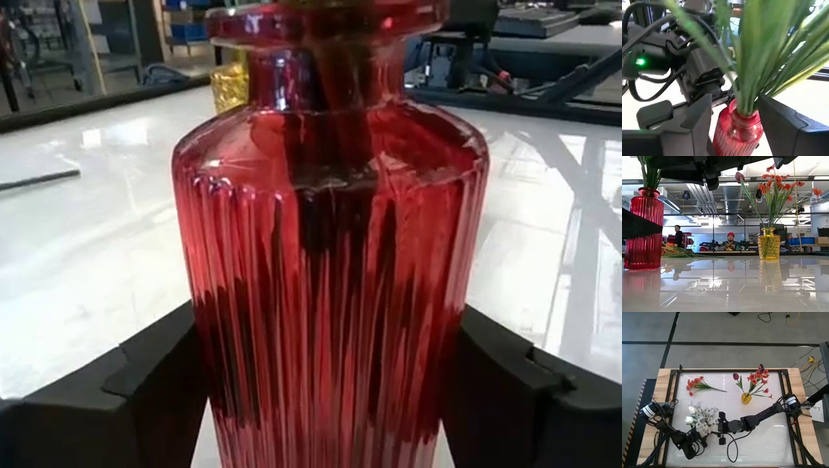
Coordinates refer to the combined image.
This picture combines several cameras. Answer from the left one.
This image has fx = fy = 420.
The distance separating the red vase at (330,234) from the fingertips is 0.051m.
